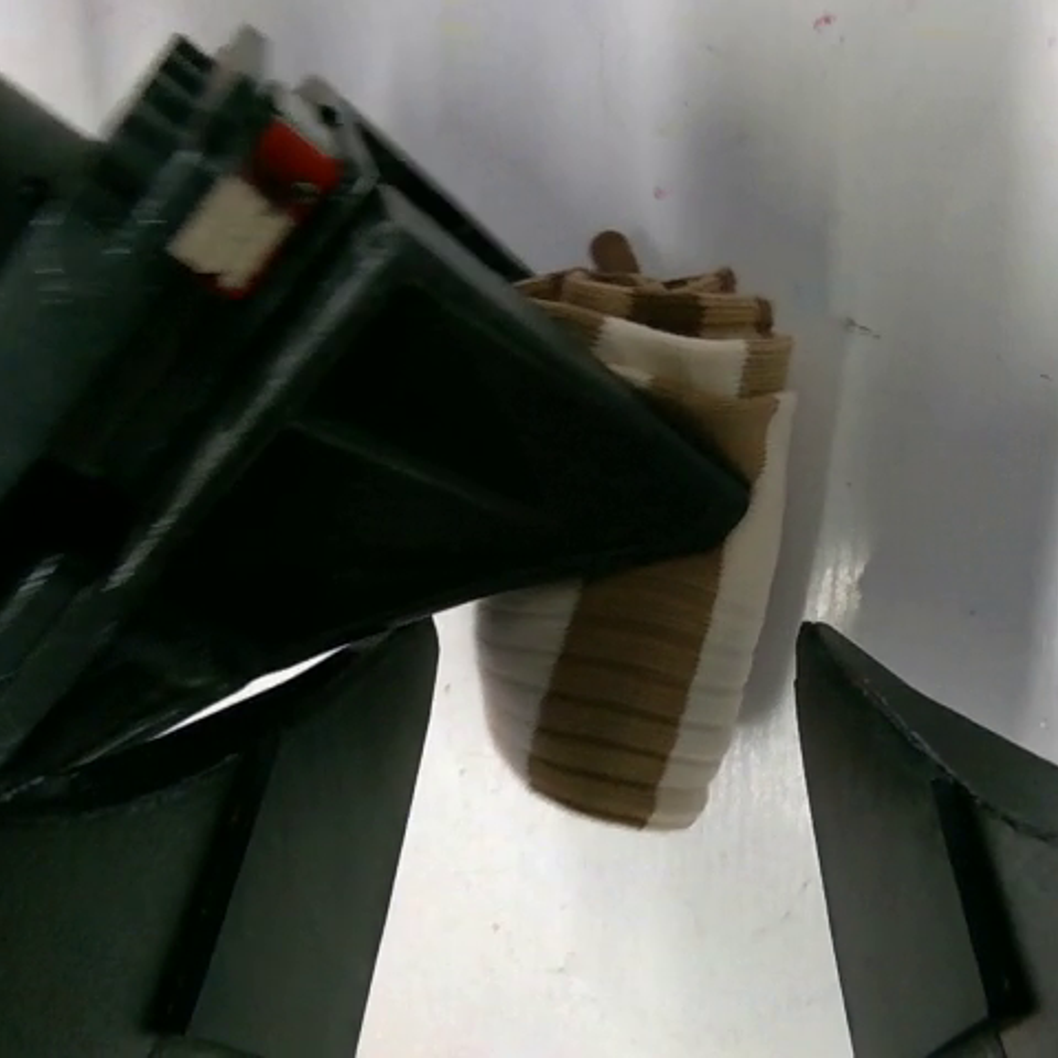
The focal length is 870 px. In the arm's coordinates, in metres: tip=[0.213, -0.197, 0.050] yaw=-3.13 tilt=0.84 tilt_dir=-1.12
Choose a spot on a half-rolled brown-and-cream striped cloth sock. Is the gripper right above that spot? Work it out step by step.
Half-rolled brown-and-cream striped cloth sock: pixel (616, 673)
Going straight down, the gripper lands at: (614, 637)
Error right in the image: about 0.003 m
Error up in the image: about -0.004 m
Image right, in the arm's axes = (cos(yaw), sin(yaw)) = (cos(-3.13), sin(-3.13)) = (-1.000, -0.012)
Image up, in the arm's axes = (-sin(yaw), cos(yaw)) = (0.012, -1.000)
Move = error right * image right + error up * image up = 0.003 * (-1.000, -0.012) + (-0.004) * (0.012, -1.000) = (-0.003, 0.004) m
New position = tip + move = (0.213, -0.197) + (-0.003, 0.004) = (0.210, -0.193) m
Length of the move = sqrt((-0.003)^2 + 0.004^2) = 0.005 m
Lined up (within 0.02 m)? 0.005 < 0.02, so yes
